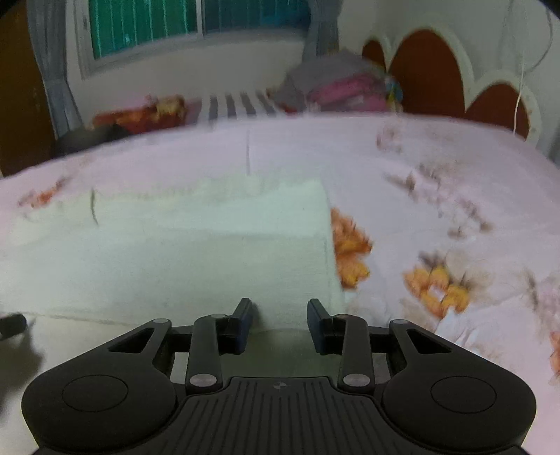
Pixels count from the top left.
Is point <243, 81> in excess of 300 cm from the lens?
No
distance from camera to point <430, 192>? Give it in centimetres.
28.6 cm
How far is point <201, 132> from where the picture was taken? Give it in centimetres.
38.3 cm
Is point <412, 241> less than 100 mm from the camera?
No
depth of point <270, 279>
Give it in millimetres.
188 mm
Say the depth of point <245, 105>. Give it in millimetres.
1325 mm
